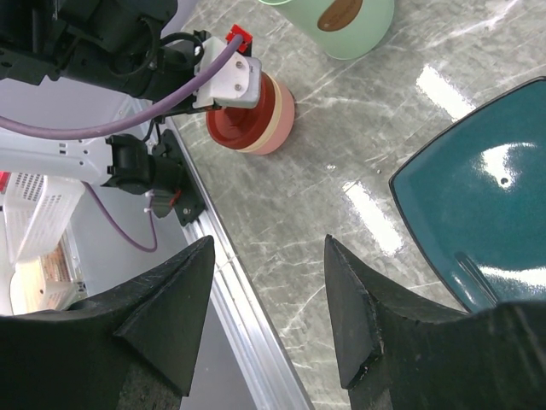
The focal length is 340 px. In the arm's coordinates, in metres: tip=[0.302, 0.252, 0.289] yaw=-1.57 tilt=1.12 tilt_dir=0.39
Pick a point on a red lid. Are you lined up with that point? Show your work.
Red lid: pixel (235, 128)
Going straight down, the gripper lands at: (425, 242)
Error right in the image ≈ -0.216 m
Error up in the image ≈ 0.149 m
Image right, in the arm's axes = (cos(yaw), sin(yaw)) = (cos(-1.57), sin(-1.57)) = (0.001, -1.000)
Image up, in the arm's axes = (-sin(yaw), cos(yaw)) = (1.000, 0.001)
Move = error right × image right + error up × image up = -0.216 × (0.001, -1.000) + 0.149 × (1.000, 0.001) = (0.149, 0.216) m
Goal = tip + move = (0.302, 0.252) + (0.149, 0.216) = (0.451, 0.468) m
Length of the move = √(0.149² + 0.216²) = 0.262 m
Lined up (within 0.02 m)? 0.262 ≥ 0.02, so no
